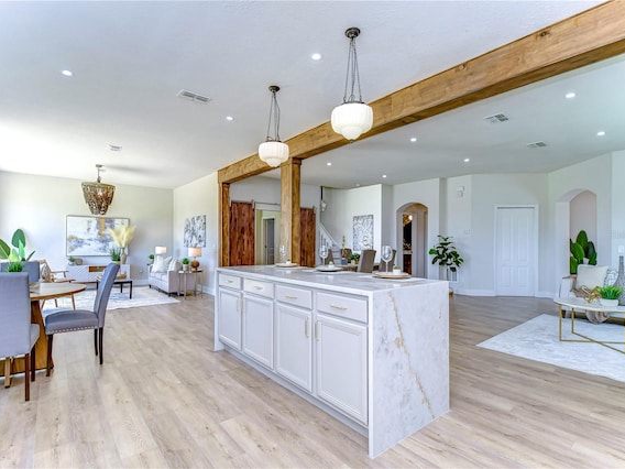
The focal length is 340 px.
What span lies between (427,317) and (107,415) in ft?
7.95

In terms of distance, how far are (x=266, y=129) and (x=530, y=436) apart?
14.3 ft

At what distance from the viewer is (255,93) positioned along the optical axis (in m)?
3.70

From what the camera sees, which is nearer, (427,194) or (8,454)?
(8,454)

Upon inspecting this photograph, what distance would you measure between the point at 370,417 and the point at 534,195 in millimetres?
7859

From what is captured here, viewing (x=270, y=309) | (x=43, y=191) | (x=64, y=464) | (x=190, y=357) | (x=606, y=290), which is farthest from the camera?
(x=43, y=191)

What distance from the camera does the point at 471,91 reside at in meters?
3.04

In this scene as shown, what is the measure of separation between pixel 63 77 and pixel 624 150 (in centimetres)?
838

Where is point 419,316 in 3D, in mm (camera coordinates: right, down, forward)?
(728, 560, 2352)

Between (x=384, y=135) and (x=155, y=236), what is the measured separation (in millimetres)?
7706

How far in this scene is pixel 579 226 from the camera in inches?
364

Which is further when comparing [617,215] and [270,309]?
[617,215]

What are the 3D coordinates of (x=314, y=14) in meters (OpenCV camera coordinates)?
(0.01, -1.55, 2.41)

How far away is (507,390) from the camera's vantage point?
119 inches

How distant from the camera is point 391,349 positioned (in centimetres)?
216

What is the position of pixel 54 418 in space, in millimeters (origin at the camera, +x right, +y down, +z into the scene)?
(-1851, 1321, 2358)

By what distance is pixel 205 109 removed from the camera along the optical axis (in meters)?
4.14

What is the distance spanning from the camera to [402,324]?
7.32 ft

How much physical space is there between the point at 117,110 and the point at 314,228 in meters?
6.21

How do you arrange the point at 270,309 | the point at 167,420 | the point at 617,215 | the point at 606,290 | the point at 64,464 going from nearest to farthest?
1. the point at 64,464
2. the point at 167,420
3. the point at 270,309
4. the point at 606,290
5. the point at 617,215

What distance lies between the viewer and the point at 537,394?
2.95m

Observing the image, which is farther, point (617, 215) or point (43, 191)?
point (43, 191)

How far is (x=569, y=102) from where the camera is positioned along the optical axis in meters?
4.04
